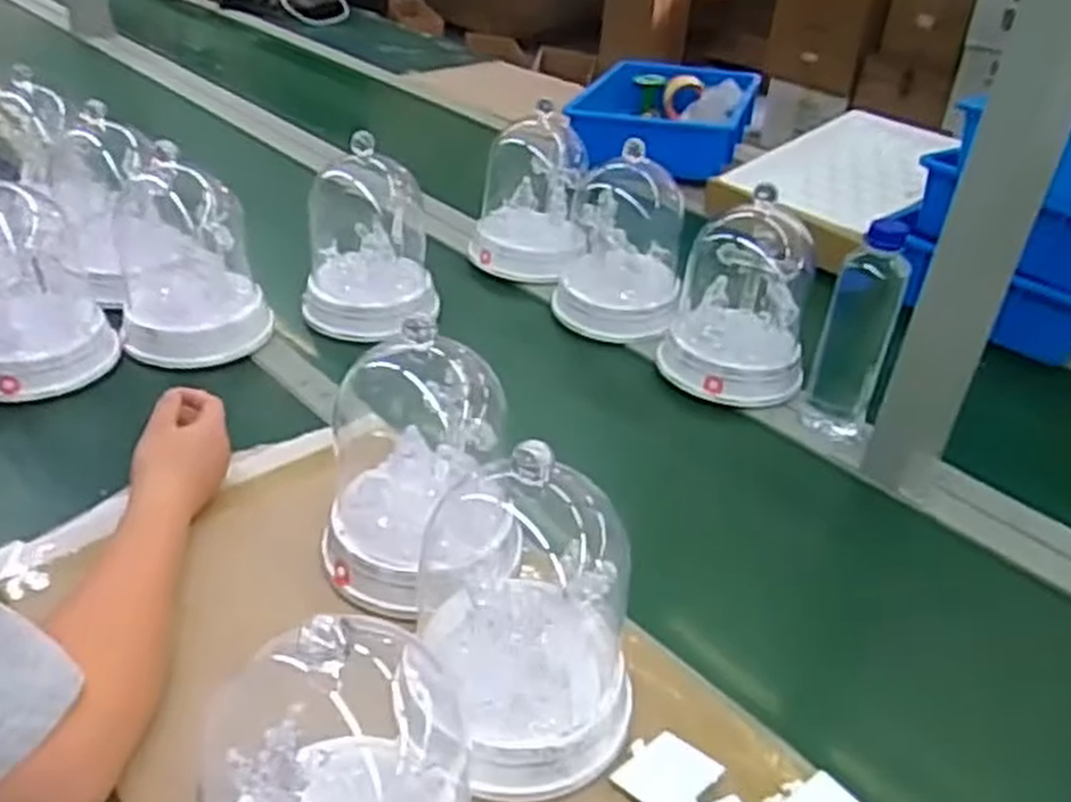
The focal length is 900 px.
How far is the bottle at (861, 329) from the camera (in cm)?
86.1
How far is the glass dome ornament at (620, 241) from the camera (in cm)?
101.1
